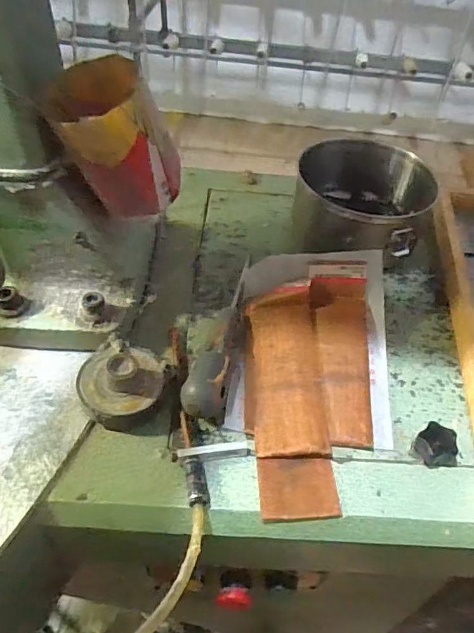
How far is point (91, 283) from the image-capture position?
438 mm

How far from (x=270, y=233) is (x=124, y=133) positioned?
24.3 centimetres

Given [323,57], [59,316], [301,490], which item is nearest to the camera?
[301,490]

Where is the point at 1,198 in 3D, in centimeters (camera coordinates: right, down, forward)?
(-17.4, -8.7, 37.8)

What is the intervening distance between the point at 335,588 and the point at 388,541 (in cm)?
21.4

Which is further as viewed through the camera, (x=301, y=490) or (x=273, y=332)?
(x=273, y=332)

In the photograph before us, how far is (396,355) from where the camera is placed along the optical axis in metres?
0.44

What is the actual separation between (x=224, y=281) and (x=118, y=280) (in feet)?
0.36

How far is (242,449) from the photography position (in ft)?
1.20

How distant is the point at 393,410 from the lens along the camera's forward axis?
40.5 cm

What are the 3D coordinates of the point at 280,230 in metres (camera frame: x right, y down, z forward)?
(0.050, -0.098, 0.562)

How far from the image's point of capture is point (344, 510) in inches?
13.46

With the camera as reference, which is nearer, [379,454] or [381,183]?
[379,454]

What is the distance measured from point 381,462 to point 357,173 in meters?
0.37

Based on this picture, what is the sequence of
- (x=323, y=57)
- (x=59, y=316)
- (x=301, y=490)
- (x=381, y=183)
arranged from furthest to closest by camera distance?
(x=323, y=57) → (x=381, y=183) → (x=59, y=316) → (x=301, y=490)

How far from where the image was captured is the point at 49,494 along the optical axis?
13.57 inches

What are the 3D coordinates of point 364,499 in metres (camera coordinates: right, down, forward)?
(0.092, 0.132, 0.349)

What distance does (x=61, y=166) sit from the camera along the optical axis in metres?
0.37

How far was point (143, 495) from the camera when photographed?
34.6 centimetres

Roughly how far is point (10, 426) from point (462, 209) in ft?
1.74

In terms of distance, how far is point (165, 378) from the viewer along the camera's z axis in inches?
15.89

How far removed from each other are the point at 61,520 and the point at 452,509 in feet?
0.90

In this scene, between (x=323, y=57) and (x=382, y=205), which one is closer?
(x=382, y=205)
